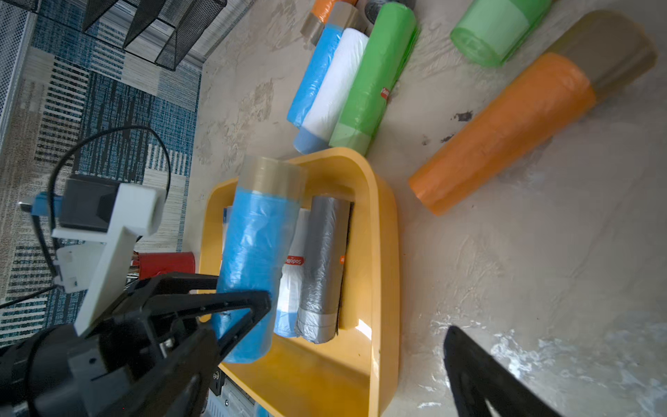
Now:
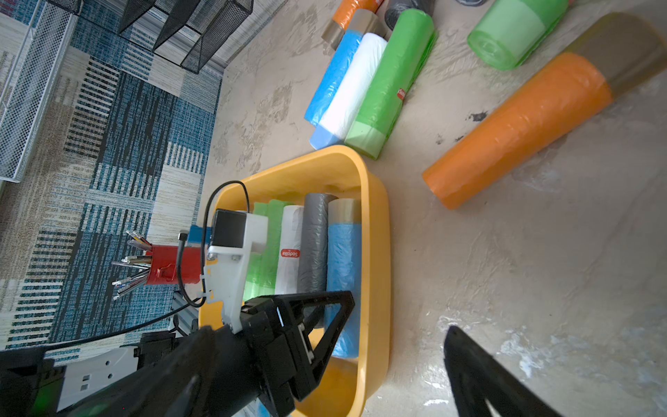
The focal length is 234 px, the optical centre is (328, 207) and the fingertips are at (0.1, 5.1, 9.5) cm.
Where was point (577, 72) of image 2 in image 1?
[562, 73]
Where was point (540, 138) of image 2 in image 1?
[524, 142]
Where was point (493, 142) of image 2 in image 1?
[479, 146]
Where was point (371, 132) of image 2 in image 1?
[355, 135]
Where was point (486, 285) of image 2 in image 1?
[475, 290]
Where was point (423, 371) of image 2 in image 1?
[416, 375]
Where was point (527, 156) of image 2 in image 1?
[513, 159]
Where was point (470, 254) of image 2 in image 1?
[458, 258]
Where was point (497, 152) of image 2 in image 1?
[482, 156]
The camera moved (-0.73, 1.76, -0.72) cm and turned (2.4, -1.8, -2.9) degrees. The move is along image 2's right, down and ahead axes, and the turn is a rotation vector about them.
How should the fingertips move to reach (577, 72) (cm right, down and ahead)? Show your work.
Match in image 1: (562, 73)
Lens distortion: small
Without the rotation = (562, 73) rotated by (-2.4, 1.8, 2.9) degrees = (578, 94)
Disparity in y = 94 - 72 = 22 px
Pixels from centre = 94 - 207 = -113 px
Depth = (focal length * move down - pixels from centre * move ahead) / disparity = (234 * 1.76 - (-113) * (-0.72)) / 22 = (411.84 - 81.36) / 22 = 330.48 / 22 = 15.0 cm
Right of the camera: about 16.1 cm
Down from the camera: about -8.1 cm
From the fingertips = (right, down, depth) - fingertips = (16.1, -8.1, 15.0) - (0.1, 5.1, 9.5) = (16.0, -13.2, 5.5) cm
Is that point where the fingertips would close? no
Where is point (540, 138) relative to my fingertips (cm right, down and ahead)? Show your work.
Match in image 1: (524, 142)
Lens distortion: small
Without the rotation = (524, 142) rotated by (-2.4, 1.8, 2.9) degrees = (538, 161)
Disparity in y = 161 - 138 = 23 px
Pixels from centre = 161 - 207 = -46 px
Depth = (focal length * move down - pixels from centre * move ahead) / disparity = (234 * 1.76 - (-46) * (-0.72)) / 23 = (411.84 - 33.12) / 23 = 378.72 / 23 = 16.5 cm
Right of the camera: about 15.0 cm
Down from the camera: about -4.5 cm
From the fingertips = (right, down, depth) - fingertips = (15.0, -4.5, 16.5) - (0.1, 5.1, 9.5) = (14.9, -9.6, 7.0) cm
Is that point where the fingertips would close? no
